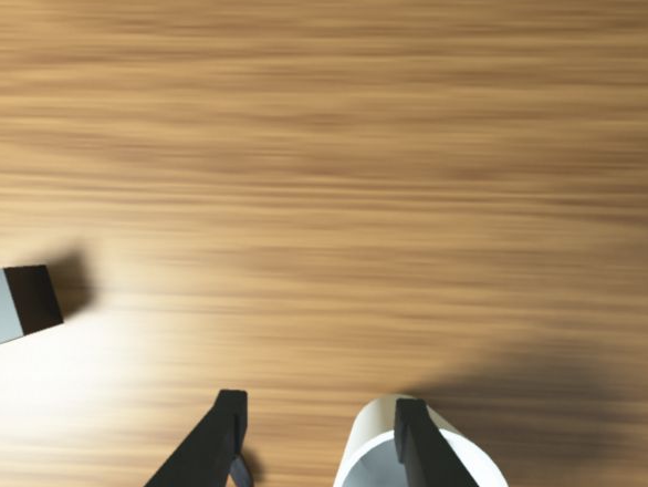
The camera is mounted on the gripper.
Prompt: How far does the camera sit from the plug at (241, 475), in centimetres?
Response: It's 29.2cm away.

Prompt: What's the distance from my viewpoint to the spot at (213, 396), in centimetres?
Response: Roughly 30.4cm.

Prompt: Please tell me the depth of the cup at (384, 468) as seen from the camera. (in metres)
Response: Somewhere near 0.297m.

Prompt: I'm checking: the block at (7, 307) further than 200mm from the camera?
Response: Yes.

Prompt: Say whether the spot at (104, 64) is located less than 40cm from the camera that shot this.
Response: Yes.

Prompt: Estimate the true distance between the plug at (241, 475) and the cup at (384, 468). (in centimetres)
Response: Best guess: 8.7cm.

